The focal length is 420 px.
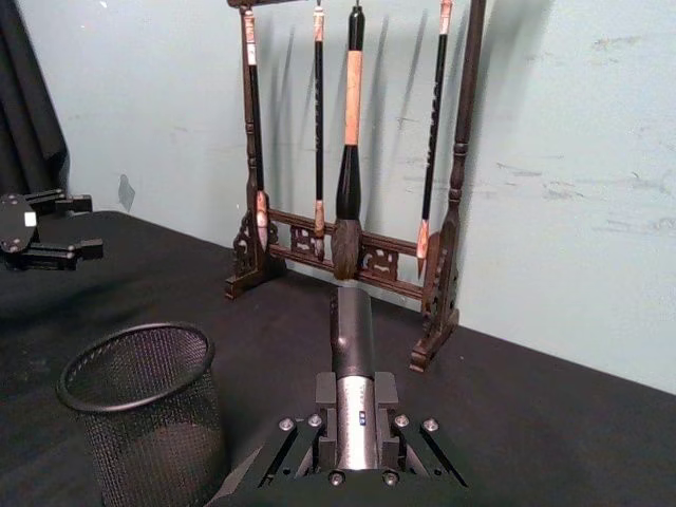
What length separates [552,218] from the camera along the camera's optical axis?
0.377 m

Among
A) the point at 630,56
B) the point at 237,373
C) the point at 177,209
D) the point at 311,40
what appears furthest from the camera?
the point at 177,209

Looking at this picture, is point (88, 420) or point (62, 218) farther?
point (62, 218)

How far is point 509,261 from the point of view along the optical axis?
0.414 m

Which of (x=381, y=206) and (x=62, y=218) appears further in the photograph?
(x=62, y=218)

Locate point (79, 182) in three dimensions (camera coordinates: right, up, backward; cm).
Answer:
(-58.9, 16.5, -95.0)

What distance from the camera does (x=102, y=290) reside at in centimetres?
53.6

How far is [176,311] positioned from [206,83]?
1.085 ft

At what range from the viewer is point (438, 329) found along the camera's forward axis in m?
0.413

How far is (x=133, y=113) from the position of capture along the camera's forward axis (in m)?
0.731

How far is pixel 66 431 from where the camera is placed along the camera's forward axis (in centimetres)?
32.2

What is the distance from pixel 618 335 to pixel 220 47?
0.575 metres

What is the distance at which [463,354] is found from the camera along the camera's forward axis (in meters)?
0.417

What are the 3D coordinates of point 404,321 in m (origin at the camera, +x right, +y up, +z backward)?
(0.078, -0.077, -0.473)

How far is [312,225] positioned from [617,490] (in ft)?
1.142

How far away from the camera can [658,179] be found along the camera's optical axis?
1.059 ft

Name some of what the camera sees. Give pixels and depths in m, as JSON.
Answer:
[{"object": "barrel", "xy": [354, 424], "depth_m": 0.143}]

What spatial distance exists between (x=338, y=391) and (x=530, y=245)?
313 millimetres
